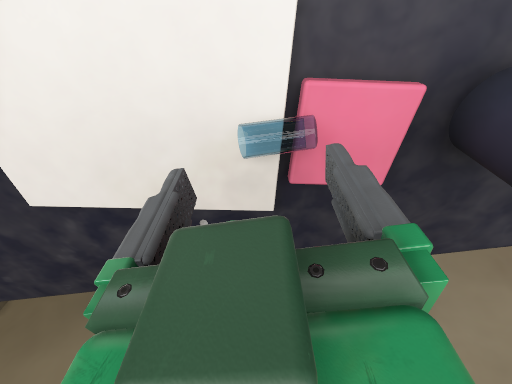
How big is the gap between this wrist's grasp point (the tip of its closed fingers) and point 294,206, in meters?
0.128

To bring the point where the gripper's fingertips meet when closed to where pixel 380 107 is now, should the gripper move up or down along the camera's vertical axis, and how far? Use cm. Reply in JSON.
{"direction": "up", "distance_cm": 5.7}

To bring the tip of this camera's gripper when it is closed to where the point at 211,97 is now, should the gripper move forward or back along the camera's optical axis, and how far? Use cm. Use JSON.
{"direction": "forward", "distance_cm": 2.9}

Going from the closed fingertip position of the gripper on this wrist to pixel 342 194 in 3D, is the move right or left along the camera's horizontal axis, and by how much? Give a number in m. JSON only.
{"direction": "right", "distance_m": 0.047}

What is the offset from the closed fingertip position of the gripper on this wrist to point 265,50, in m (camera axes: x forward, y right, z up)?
(0.009, 0.007, 0.092)

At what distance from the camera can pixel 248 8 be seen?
15.2 centimetres

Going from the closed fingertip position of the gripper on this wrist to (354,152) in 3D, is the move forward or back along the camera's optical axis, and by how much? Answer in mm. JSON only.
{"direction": "forward", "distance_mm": 55}

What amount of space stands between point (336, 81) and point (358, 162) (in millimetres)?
81

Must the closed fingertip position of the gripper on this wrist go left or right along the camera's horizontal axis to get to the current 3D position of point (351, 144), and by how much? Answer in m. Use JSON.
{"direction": "right", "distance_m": 0.088}

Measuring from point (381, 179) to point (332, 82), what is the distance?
0.115 meters

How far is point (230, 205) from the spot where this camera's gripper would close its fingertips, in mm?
109

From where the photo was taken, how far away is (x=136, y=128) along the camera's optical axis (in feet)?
0.664

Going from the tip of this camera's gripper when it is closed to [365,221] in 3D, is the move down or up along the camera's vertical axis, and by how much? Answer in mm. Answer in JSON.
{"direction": "down", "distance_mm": 25}

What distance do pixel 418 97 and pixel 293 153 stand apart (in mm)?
109

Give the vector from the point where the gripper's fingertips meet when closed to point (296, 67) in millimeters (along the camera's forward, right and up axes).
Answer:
(24, 33, 88)

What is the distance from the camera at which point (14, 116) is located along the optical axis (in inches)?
7.67

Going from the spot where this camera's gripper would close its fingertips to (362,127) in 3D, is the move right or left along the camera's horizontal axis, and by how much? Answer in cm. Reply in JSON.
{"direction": "right", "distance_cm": 9.3}

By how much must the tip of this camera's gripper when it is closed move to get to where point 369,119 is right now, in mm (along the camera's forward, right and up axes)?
(36, 97, 49)

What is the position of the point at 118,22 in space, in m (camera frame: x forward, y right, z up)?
(0.156, -0.095, 0.117)

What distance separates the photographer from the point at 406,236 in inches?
3.12
